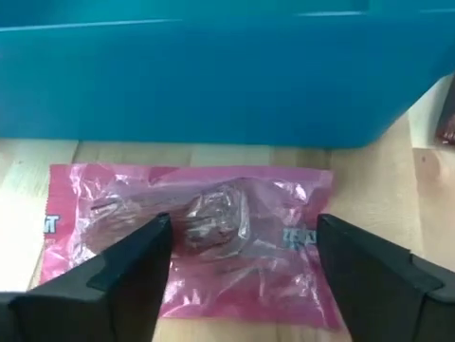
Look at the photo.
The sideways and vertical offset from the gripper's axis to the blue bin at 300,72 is 0.013 meters right and 0.053 meters up.
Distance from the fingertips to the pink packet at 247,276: 0.017 meters.
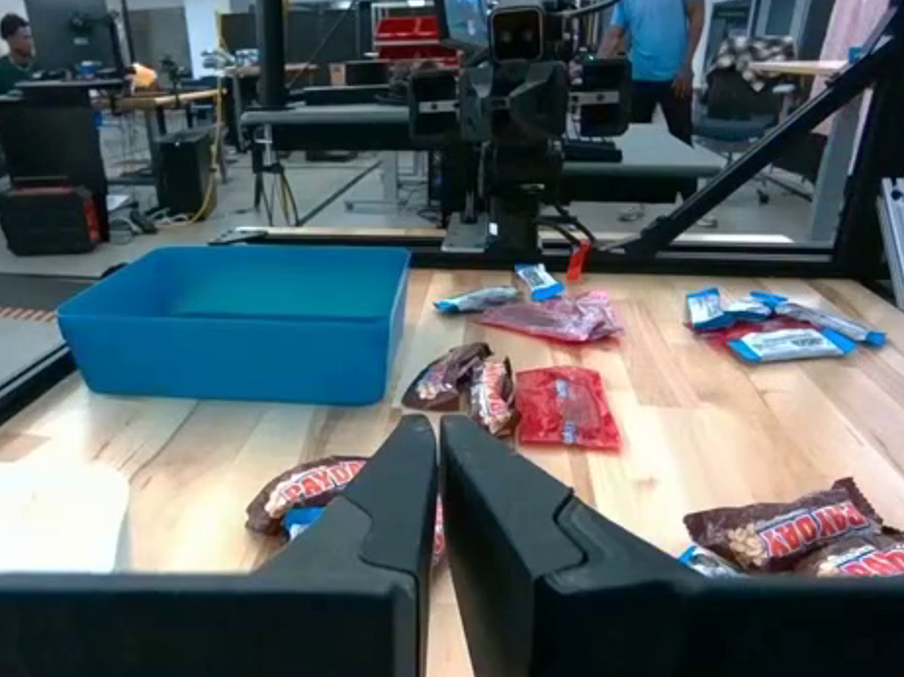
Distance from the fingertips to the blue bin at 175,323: 0.370 meters.
